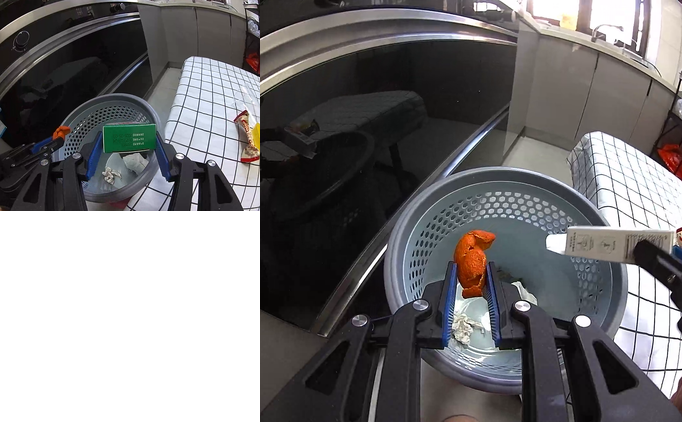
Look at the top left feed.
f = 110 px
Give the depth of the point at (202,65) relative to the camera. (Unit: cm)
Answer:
37.3 centimeters
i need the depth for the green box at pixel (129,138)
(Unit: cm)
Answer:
10.1 centimeters
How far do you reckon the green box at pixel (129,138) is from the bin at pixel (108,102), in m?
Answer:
0.231 meters
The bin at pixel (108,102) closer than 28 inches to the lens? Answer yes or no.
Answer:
Yes
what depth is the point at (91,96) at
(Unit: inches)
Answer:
17.3 inches
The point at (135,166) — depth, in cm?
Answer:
33.8 centimeters
